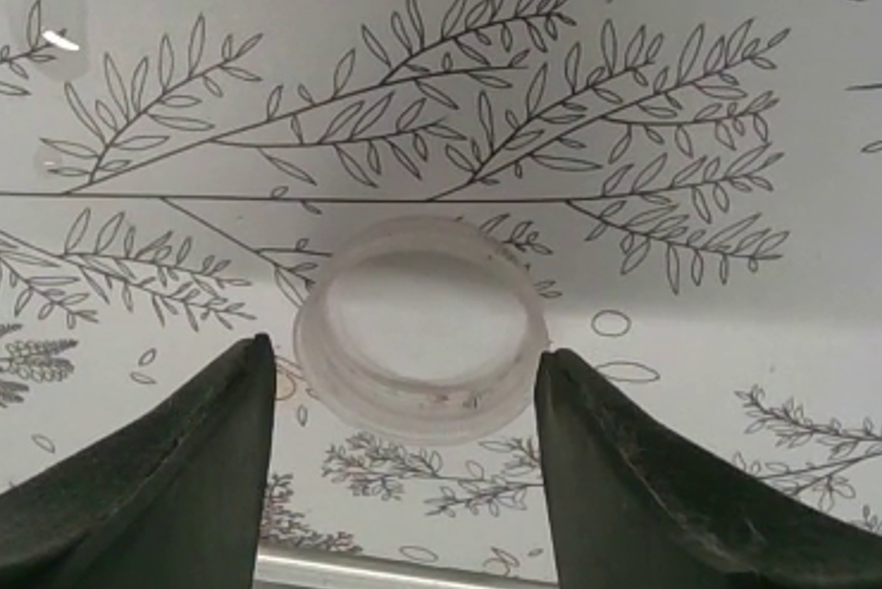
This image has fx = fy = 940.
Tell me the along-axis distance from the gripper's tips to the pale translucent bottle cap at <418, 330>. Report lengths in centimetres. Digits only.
1.4

